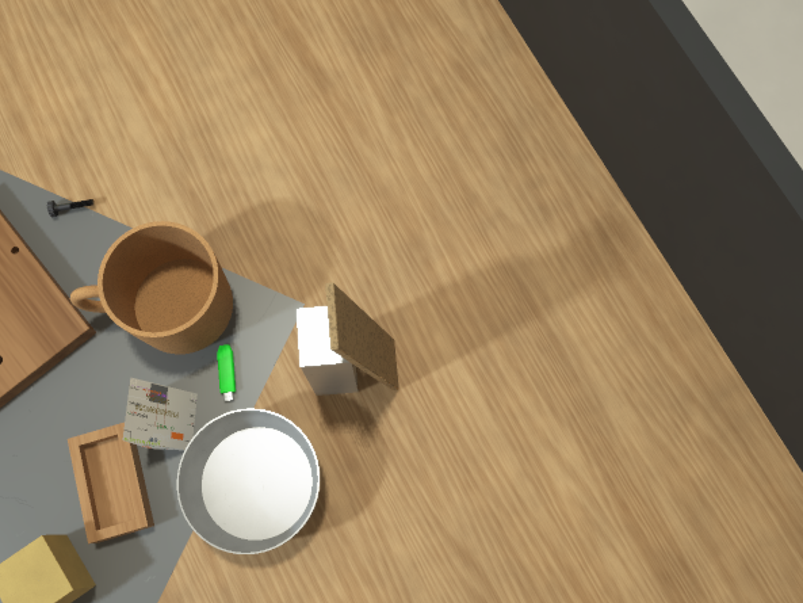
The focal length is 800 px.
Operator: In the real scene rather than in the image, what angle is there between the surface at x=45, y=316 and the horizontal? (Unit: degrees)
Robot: 0 deg
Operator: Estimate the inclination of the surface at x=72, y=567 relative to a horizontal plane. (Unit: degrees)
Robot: 90 deg
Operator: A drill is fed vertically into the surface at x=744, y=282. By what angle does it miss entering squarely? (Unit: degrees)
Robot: 90 deg
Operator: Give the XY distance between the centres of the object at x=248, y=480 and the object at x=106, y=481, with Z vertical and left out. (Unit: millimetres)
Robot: 119 mm
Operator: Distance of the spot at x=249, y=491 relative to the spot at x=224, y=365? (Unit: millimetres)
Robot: 108 mm
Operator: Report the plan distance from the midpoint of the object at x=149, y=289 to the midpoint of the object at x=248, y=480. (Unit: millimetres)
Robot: 169 mm
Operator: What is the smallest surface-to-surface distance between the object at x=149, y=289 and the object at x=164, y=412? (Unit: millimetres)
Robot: 31 mm
